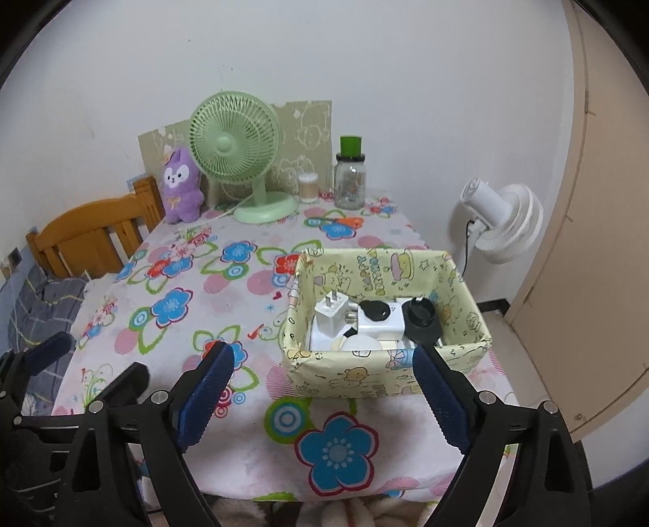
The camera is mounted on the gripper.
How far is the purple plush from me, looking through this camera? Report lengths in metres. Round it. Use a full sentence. Relative to the camera, the purple plush sits at a depth of 0.58 m.
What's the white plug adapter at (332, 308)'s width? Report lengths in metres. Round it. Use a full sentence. The real width of the white plug adapter at (332, 308) is roughly 0.04 m.
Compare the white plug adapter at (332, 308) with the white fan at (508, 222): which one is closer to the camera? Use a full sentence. Out of the white plug adapter at (332, 308) and the white fan at (508, 222), closest to the camera is the white plug adapter.
